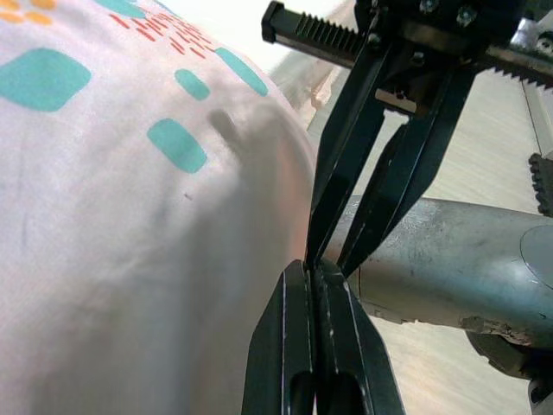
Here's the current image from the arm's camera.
[request] Is the camera closer to the surface at (x=73, y=150) than to the surface at (x=218, y=105)? Answer yes or no.
[reply] yes
[request] Which sits closer to the camera, the surface at (x=157, y=96) or the surface at (x=326, y=272), in this frame?
[reply] the surface at (x=326, y=272)
[request] What's the distance from my viewpoint to the surface at (x=155, y=41)?
[reply] approximately 16.6 centimeters
[request] If I'm looking through this camera, how far away is the surface at (x=109, y=163)?
[reply] approximately 11.9 centimeters
